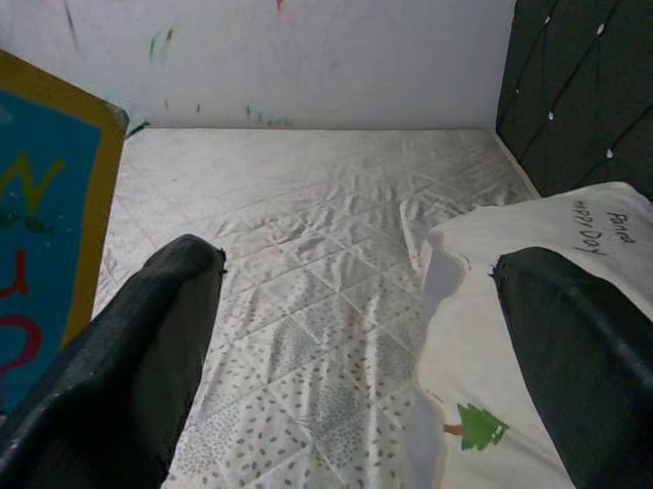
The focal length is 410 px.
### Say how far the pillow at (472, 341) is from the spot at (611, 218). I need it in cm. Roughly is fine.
approx 28 centimeters

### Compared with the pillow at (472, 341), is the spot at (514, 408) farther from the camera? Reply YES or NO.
NO

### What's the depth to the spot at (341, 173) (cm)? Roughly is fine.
109 centimeters or so.

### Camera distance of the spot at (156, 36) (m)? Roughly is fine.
Close to 1.37 meters.

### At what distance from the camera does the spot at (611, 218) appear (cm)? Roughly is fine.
The depth is 53 centimeters.

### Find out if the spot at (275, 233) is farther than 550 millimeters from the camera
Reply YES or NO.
YES

